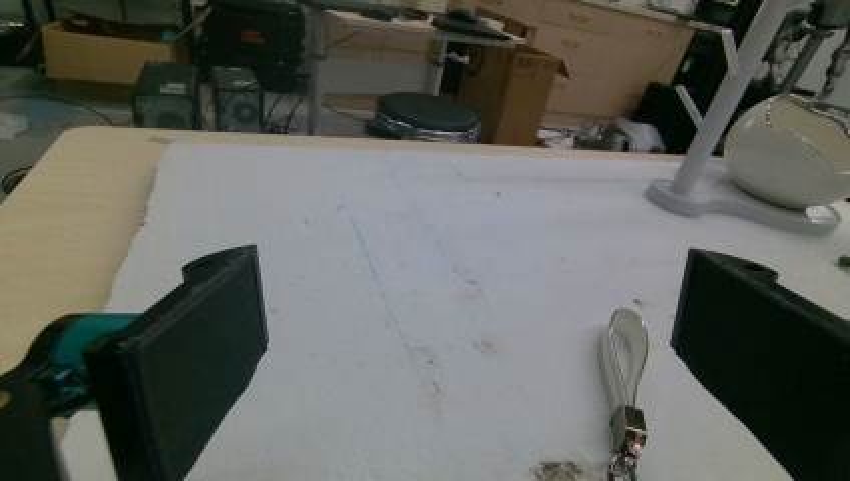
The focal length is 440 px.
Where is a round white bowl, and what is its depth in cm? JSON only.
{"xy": [786, 149], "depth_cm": 43.5}
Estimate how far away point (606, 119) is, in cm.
316.7
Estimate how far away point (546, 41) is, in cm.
268.7
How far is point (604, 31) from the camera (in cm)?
276.4
